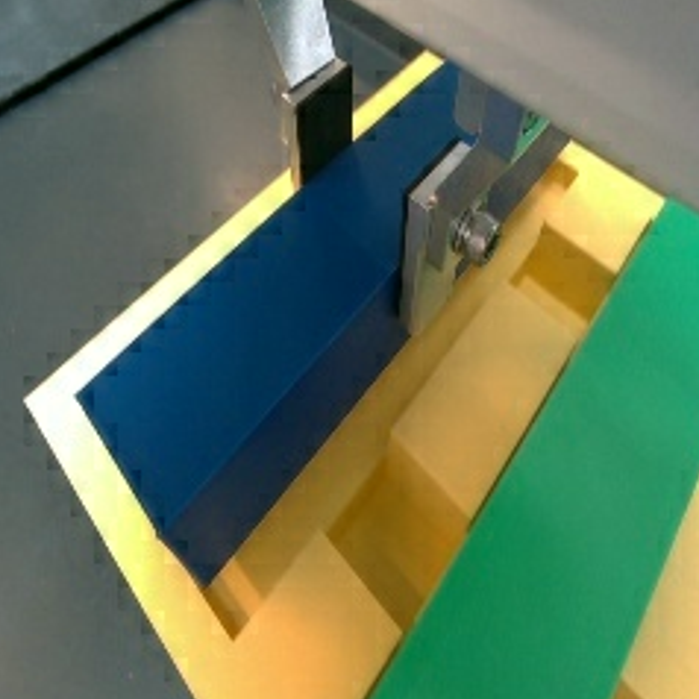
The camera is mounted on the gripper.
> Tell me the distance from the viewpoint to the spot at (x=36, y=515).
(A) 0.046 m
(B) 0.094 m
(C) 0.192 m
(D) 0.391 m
(C) 0.192 m
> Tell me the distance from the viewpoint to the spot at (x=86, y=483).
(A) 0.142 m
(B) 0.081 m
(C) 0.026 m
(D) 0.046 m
(A) 0.142 m
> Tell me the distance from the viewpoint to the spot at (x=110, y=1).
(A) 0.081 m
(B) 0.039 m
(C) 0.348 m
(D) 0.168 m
(C) 0.348 m
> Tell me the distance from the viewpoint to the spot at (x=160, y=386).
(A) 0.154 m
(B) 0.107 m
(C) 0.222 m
(B) 0.107 m
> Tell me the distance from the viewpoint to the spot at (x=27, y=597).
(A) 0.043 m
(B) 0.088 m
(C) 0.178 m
(C) 0.178 m
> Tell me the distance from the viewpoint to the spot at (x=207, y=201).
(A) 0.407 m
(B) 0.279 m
(B) 0.279 m
